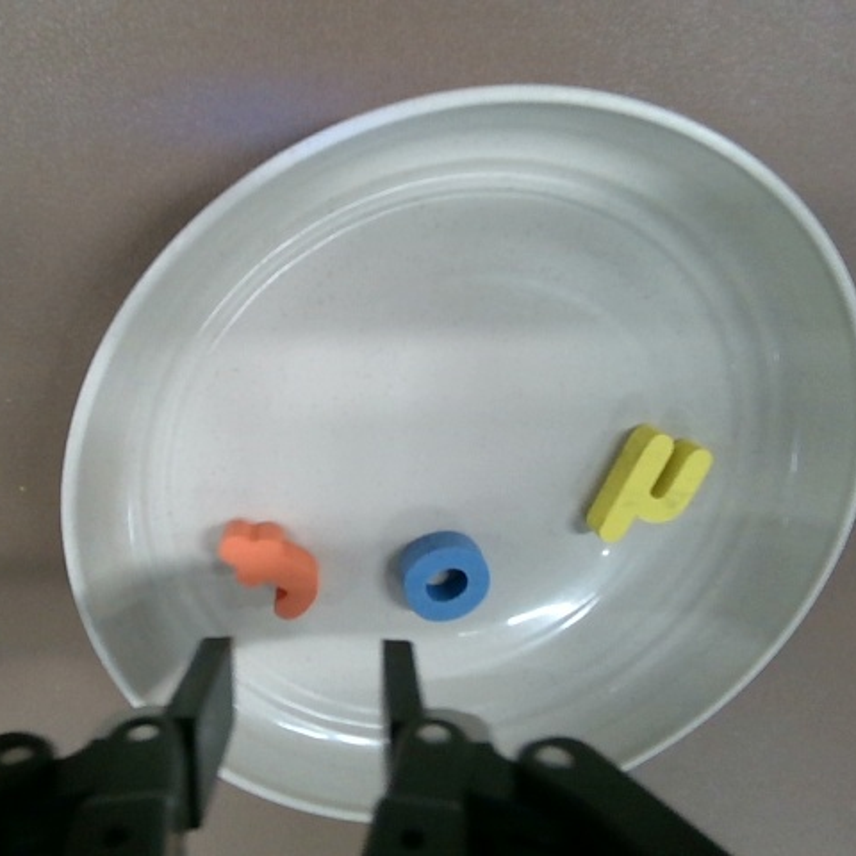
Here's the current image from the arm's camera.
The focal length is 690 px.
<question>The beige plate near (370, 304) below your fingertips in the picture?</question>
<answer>no</answer>
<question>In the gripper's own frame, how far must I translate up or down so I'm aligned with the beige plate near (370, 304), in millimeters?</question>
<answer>up: 89</answer>
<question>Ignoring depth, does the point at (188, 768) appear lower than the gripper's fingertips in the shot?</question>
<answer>yes</answer>
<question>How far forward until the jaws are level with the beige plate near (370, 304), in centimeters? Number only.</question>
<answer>1.1</answer>
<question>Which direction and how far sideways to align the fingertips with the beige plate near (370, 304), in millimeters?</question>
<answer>right: 14</answer>
